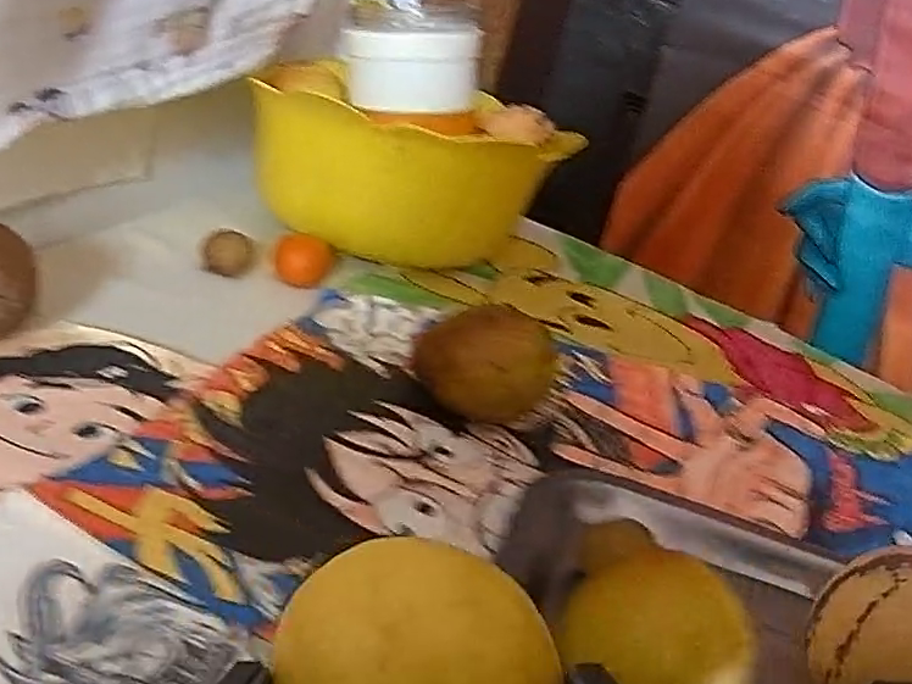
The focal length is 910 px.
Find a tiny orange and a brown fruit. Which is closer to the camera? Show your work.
Tiny orange: pixel (301, 259), depth ≈ 48.7 cm
Brown fruit: pixel (487, 363), depth ≈ 37.9 cm
Comparison: 37.9 < 48.7
Answer: brown fruit
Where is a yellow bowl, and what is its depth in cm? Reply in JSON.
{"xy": [410, 172], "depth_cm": 48.9}
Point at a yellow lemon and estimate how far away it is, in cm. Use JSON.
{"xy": [659, 628], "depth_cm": 23.0}
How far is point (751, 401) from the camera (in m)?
0.434
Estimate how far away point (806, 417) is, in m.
0.425
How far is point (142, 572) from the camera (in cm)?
25.5
